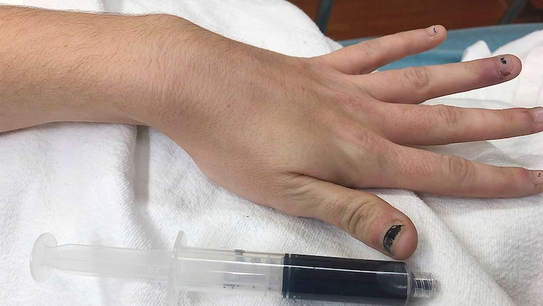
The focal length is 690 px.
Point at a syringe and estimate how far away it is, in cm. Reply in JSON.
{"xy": [238, 272], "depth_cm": 31.3}
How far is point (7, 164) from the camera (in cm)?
34.8
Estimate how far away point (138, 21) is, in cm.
35.6
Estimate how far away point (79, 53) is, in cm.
33.9
